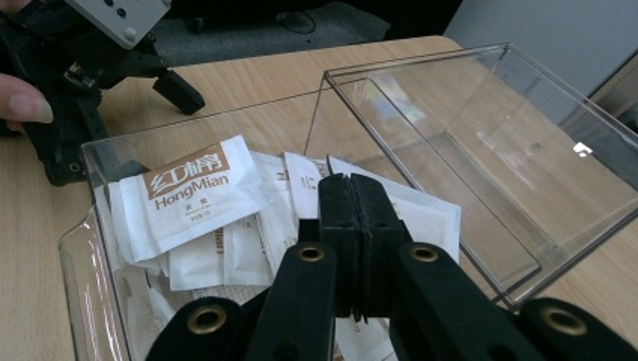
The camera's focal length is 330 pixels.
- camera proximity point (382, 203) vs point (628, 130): point (382, 203)
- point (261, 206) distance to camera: 161 mm
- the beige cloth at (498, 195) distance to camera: beige cloth not visible
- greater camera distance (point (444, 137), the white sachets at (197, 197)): point (444, 137)
